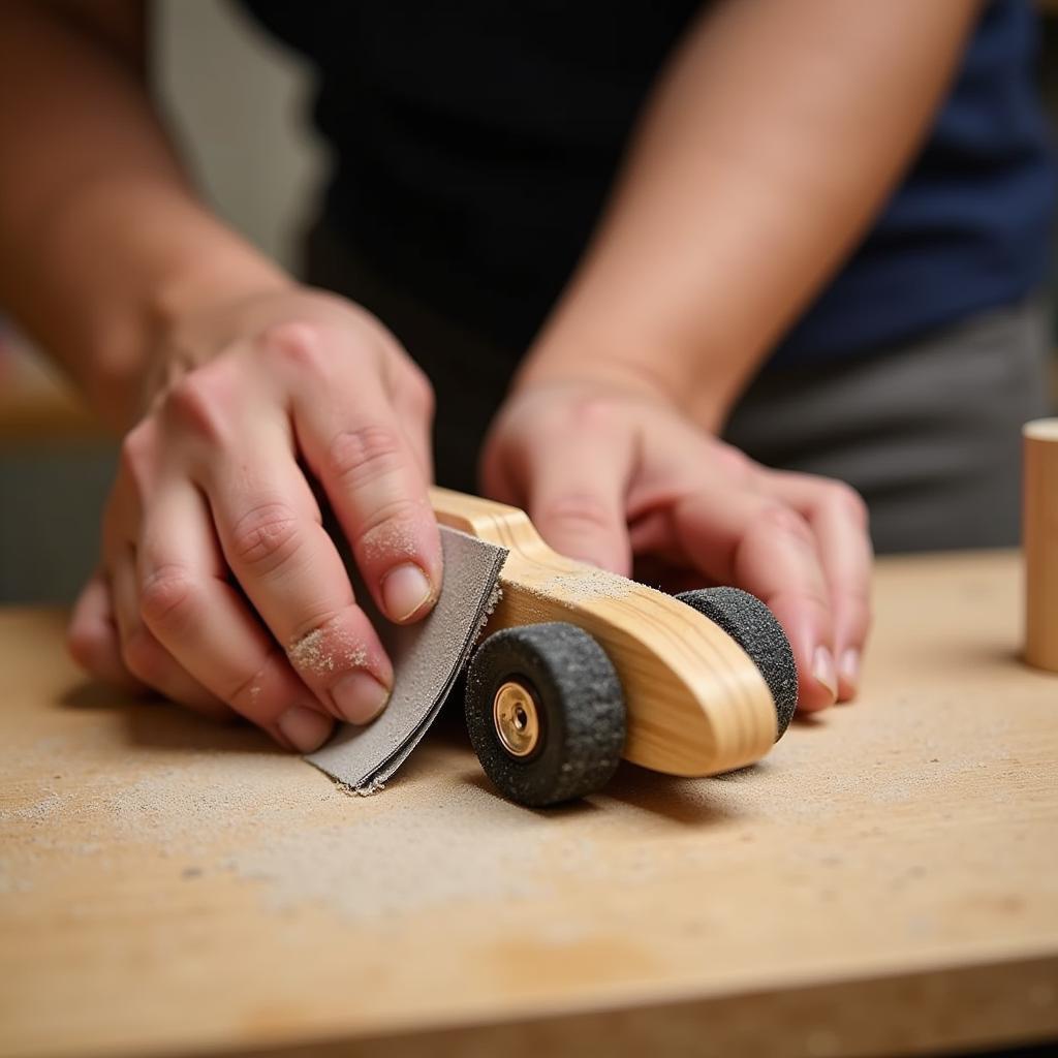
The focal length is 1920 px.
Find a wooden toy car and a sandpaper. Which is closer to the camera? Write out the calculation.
Wooden toy car: pixel (613, 670), depth ~ 43.4 cm
Sandpaper: pixel (415, 665), depth ~ 47.9 cm
Compare the depths: 43.4 < 47.9
Closer to the camera: wooden toy car
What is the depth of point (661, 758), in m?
0.430
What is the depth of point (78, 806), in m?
0.447
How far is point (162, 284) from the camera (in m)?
0.594
